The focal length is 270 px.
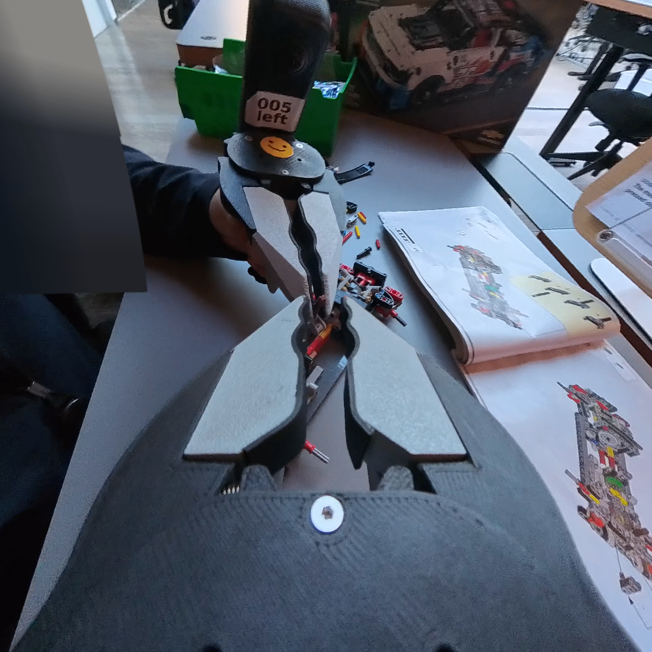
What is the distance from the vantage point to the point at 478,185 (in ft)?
1.657

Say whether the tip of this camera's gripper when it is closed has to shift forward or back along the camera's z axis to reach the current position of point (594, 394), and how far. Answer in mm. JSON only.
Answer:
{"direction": "forward", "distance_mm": 125}

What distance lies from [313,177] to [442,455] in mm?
204

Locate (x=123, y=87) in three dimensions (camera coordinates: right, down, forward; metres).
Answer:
(-1.814, -2.133, 2.449)

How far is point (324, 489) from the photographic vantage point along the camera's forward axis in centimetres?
21.9

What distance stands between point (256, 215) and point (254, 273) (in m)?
0.114

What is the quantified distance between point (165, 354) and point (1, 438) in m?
0.124

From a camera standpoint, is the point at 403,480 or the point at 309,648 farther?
the point at 403,480

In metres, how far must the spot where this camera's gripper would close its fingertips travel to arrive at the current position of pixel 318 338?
0.123

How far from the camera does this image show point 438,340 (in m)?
0.307

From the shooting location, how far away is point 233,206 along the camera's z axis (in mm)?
174

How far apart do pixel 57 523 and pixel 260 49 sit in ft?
1.116

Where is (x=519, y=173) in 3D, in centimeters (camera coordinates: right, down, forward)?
(38.7, -30.5, 54.6)

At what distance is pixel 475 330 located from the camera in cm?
28.1

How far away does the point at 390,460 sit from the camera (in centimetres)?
6.6

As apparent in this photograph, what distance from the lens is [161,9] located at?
7.097 ft

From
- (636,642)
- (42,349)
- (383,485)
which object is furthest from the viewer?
(42,349)

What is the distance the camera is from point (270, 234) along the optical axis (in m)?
0.171

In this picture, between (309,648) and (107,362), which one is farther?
(107,362)

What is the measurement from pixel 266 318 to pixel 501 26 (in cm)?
65.4

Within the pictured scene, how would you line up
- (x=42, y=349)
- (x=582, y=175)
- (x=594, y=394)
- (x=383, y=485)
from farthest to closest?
(x=582, y=175), (x=594, y=394), (x=42, y=349), (x=383, y=485)

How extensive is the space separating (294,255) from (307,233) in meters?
0.029

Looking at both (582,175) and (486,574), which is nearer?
(486,574)

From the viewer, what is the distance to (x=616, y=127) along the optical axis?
1.630 meters

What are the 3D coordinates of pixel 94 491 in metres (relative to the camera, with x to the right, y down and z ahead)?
(-0.175, 0.125, 0.208)

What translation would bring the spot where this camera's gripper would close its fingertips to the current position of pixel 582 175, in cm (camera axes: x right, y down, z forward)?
(185.3, -107.6, 182.2)

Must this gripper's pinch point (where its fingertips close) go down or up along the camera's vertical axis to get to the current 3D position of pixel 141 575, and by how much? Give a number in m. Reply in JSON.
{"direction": "down", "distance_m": 0.053}
